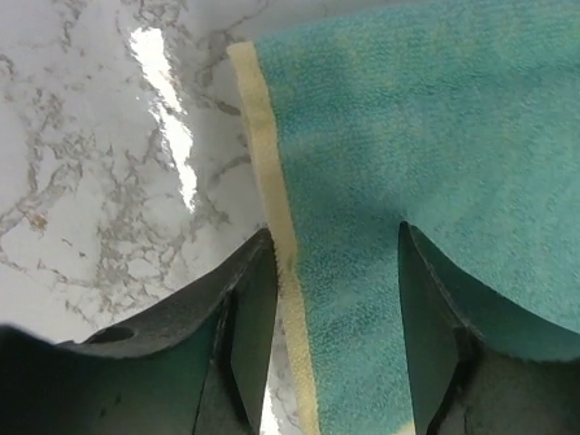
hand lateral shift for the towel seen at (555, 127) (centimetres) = 6.5 to the right
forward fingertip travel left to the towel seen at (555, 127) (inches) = 1.0
